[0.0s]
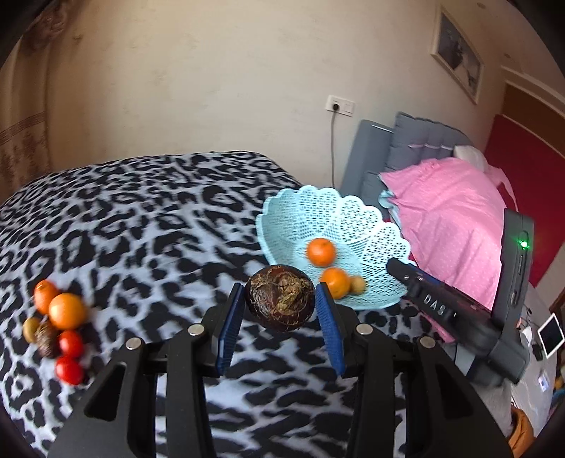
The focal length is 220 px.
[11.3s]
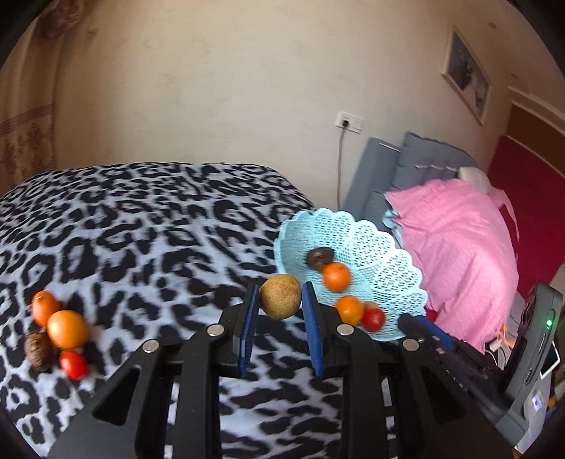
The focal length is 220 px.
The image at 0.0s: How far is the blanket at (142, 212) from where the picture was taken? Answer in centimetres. ~28.6 centimetres
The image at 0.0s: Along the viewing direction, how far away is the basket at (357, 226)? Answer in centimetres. ~34.4 centimetres
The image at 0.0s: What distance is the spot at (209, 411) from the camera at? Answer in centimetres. ~12.7 centimetres
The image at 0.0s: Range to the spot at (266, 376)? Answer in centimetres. ~16.6 centimetres
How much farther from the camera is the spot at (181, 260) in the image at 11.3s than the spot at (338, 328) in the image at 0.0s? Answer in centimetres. 17.4 centimetres
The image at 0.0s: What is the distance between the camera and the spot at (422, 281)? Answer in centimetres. ~13.2 centimetres
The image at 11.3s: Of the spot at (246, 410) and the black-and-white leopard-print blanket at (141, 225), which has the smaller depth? The spot at (246, 410)
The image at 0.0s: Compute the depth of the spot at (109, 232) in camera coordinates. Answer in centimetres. ~23.6 centimetres
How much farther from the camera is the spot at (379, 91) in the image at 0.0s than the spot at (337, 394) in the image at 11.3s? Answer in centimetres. 86.3 centimetres
